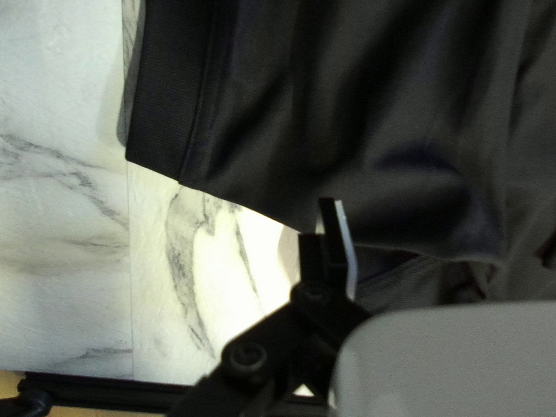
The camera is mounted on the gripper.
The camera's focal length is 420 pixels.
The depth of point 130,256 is 26 centimeters.
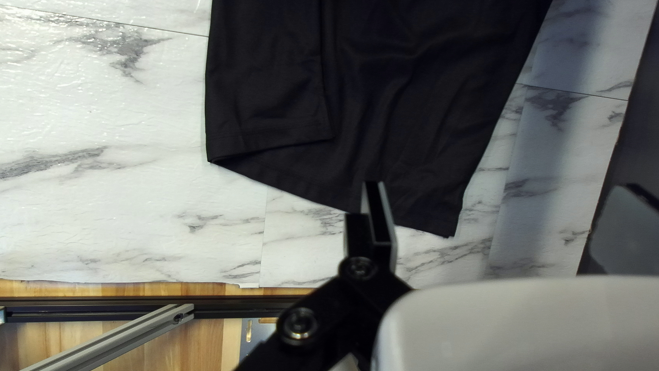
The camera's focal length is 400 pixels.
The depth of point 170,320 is 43 centimeters.
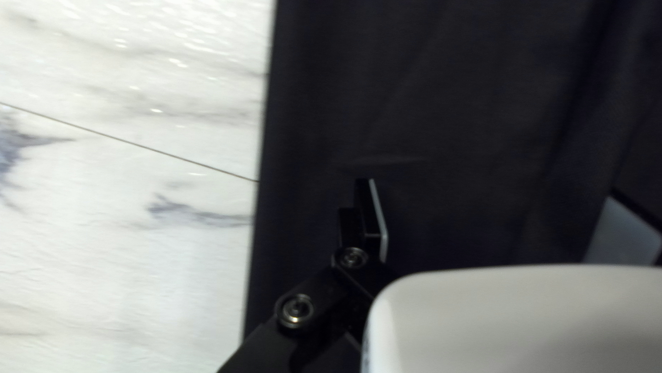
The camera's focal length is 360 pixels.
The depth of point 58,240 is 19 centimeters.
